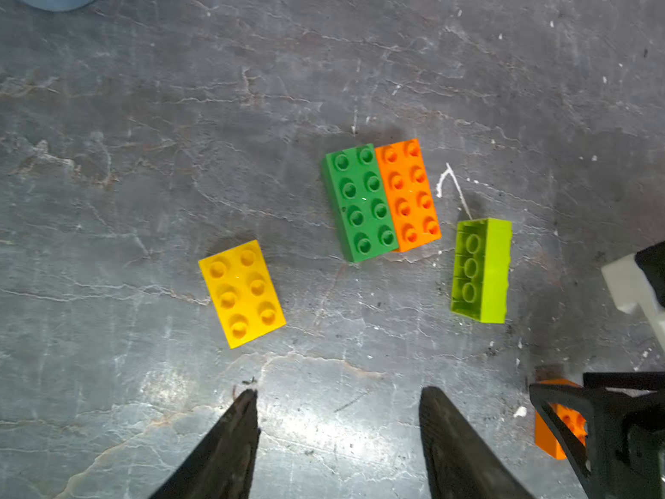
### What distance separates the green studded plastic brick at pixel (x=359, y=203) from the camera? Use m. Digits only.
0.176

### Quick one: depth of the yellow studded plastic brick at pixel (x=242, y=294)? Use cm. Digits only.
15.8

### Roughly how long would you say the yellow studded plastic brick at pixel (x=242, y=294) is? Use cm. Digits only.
4.8

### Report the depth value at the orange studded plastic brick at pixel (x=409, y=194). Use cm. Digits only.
18.5

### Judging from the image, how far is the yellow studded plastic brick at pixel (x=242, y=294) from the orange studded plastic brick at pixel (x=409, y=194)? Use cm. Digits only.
11.6

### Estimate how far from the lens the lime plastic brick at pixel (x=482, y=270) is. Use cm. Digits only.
18.9

